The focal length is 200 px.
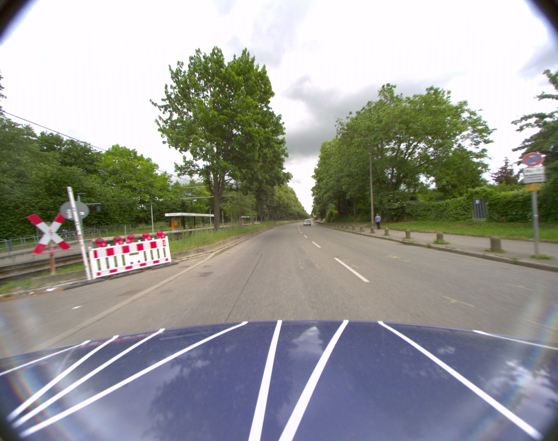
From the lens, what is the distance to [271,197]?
34.8m

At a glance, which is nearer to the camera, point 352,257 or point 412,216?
point 352,257

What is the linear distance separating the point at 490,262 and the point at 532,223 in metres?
11.4

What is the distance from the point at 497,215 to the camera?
47.8ft

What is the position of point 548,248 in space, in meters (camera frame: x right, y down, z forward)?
(10.75, 1.04, 7.85)

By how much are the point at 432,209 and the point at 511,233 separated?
30.8ft

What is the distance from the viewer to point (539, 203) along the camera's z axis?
12345mm

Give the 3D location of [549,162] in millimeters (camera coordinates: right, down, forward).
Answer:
(14939, -3334, 10870)

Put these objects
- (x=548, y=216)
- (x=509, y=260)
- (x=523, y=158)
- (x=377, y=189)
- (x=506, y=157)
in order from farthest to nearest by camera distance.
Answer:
1. (x=506, y=157)
2. (x=377, y=189)
3. (x=548, y=216)
4. (x=523, y=158)
5. (x=509, y=260)

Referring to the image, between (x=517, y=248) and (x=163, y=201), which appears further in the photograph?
(x=163, y=201)

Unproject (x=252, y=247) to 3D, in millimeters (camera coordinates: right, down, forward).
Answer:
(-1692, 1554, 12156)

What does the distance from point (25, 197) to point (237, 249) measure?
20644 mm

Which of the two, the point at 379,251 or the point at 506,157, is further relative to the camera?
the point at 506,157

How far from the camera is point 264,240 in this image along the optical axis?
53.5 feet

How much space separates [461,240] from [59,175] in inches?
1284

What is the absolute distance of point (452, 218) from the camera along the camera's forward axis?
18120 mm

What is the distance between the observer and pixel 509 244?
921 cm

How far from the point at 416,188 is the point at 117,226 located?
132 feet

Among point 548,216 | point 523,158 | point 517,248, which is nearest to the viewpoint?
point 517,248

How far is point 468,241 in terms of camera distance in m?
10.6

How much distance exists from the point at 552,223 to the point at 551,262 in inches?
402

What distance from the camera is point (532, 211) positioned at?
12.7 metres

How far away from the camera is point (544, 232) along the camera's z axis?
36.5ft
